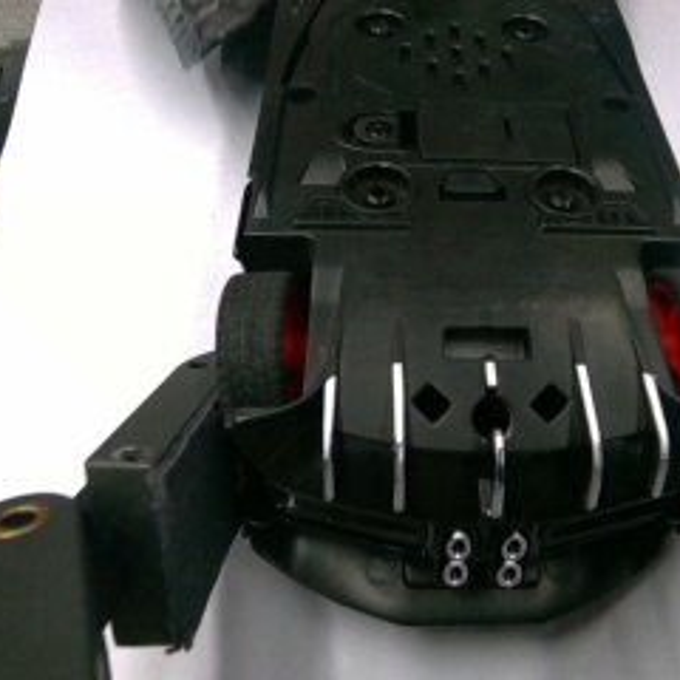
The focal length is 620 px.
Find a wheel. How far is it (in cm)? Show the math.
Location: (264, 310)
Edges: (260, 273), (260, 406)
Apparent size = 406 - 273 = 133 px
True size ~ 1.6 cm
Distance = focal length * true size / apparent size = 620 * 1.6 / 133 = 7.5 cm
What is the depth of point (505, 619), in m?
0.077
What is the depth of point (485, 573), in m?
0.074
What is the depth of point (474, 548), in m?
0.072
